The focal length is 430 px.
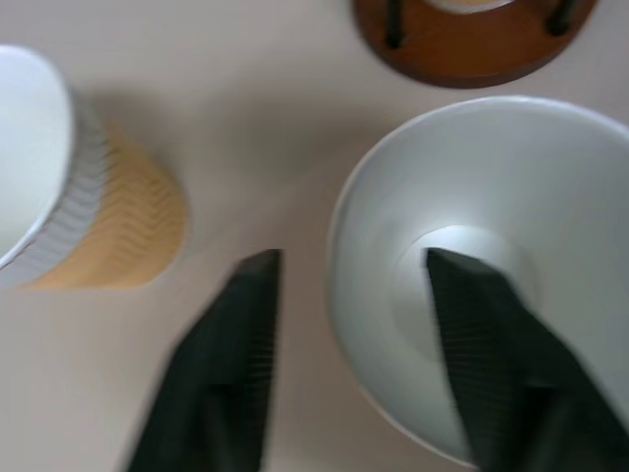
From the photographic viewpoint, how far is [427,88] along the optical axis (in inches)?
7.45

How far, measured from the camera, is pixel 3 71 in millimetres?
134

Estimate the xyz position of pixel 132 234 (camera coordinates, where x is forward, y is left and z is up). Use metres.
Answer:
(0.154, 0.066, 0.001)

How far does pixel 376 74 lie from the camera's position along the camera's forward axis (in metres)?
0.195

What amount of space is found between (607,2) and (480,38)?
55 mm

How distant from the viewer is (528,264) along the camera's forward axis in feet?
0.507

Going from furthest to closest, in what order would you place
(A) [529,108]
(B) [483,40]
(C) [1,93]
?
(B) [483,40], (C) [1,93], (A) [529,108]

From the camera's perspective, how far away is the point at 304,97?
0.199 meters

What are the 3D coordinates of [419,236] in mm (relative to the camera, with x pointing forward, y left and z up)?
(162, -39, 0)

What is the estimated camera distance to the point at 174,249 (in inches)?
7.56

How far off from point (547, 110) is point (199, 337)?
88mm

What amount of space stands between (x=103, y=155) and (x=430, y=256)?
100 mm

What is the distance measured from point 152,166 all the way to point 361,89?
0.098 meters

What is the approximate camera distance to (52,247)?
0.121 metres

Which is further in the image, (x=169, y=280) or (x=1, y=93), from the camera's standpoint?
(x=169, y=280)

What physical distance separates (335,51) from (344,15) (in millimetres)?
20

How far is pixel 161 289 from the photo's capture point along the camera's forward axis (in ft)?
0.641

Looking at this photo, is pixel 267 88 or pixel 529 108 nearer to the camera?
pixel 529 108

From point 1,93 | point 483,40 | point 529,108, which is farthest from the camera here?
point 483,40

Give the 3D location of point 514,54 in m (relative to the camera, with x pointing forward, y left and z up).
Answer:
(0.177, -0.084, 0.076)

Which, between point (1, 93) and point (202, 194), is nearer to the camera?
point (1, 93)

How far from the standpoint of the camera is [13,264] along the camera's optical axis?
0.117 meters
